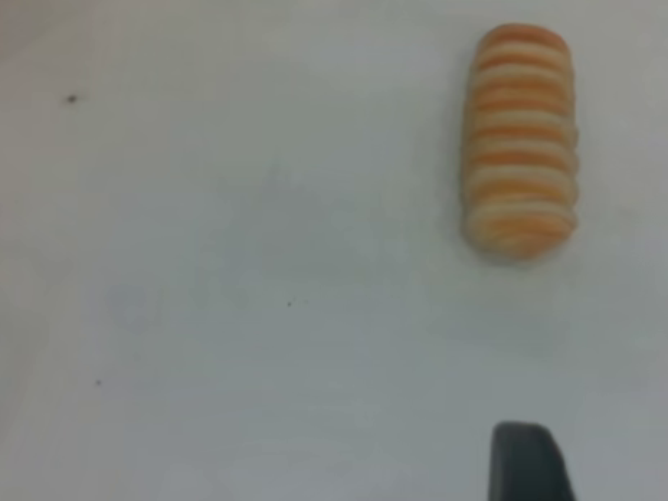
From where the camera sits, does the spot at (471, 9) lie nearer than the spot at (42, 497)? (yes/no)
No
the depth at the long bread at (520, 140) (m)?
0.468
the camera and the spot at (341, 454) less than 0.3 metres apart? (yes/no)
No
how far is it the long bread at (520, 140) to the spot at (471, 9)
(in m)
0.126
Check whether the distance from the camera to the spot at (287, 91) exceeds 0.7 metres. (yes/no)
No
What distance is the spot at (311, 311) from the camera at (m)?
0.461
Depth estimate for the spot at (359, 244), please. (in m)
0.479
